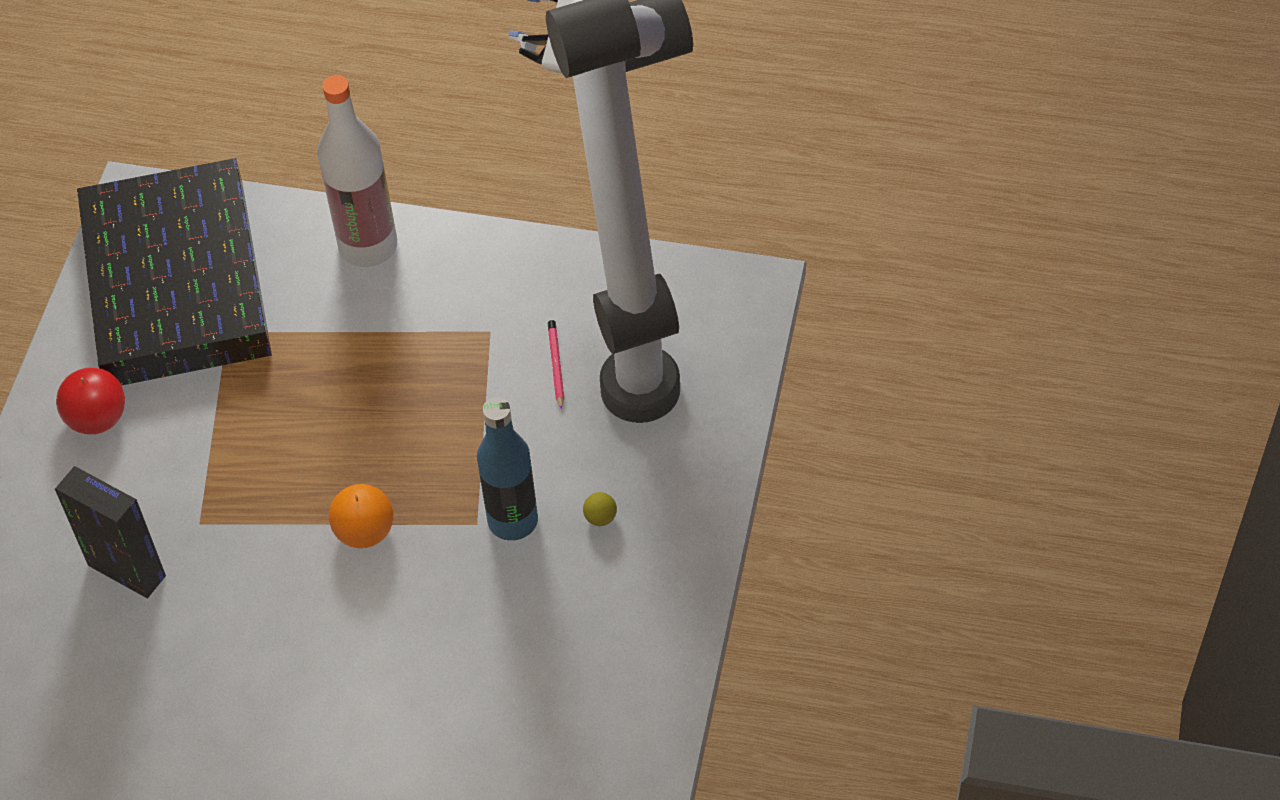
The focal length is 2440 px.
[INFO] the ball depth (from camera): 9 feet
